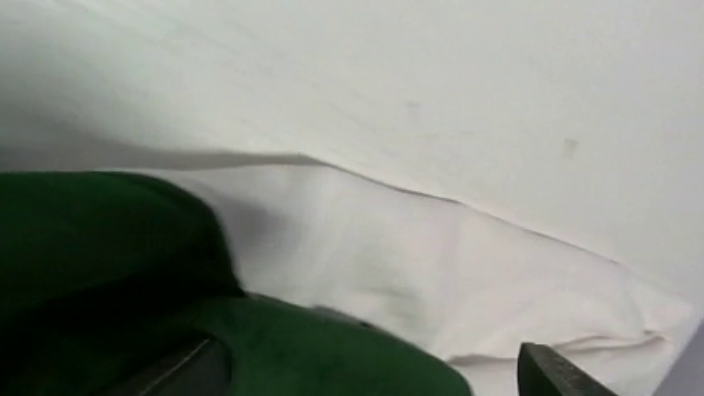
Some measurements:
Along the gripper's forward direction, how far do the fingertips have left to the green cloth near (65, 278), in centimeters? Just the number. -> 0.7
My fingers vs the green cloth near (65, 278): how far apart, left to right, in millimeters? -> left: 64
